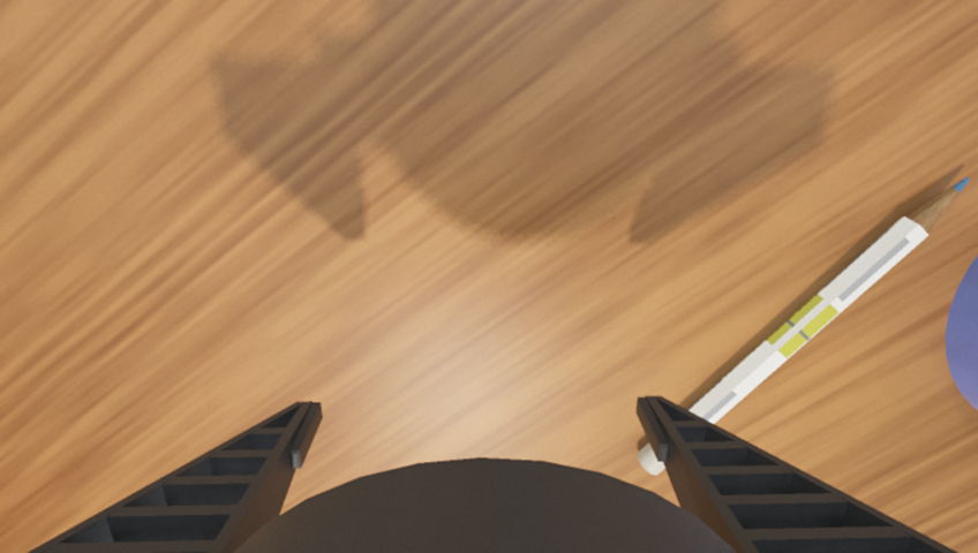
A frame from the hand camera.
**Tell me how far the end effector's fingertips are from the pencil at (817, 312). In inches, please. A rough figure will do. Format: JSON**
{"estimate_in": 4}

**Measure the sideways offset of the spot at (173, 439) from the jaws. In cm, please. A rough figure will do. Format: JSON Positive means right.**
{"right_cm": -11}

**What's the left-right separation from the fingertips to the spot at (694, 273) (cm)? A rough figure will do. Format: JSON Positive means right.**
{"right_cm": 7}

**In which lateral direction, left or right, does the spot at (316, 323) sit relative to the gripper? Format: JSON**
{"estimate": "left"}

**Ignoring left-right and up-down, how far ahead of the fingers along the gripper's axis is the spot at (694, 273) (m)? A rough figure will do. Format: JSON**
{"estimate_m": 0.05}

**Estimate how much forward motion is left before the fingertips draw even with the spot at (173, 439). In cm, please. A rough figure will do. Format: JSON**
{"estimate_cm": 5}

